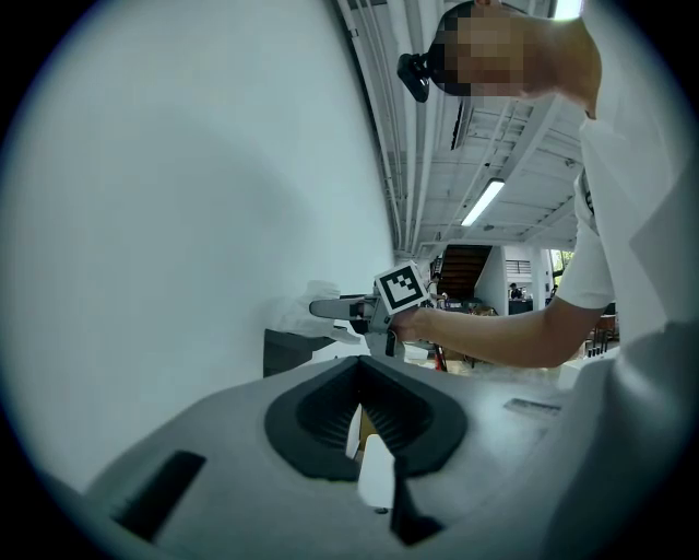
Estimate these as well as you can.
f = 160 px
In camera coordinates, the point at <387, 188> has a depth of 2.08 m.
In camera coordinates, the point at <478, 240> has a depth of 3.23 m.
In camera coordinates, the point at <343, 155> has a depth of 0.60 m.
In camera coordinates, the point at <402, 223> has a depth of 2.95 m.
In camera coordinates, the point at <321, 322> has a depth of 0.29 m.
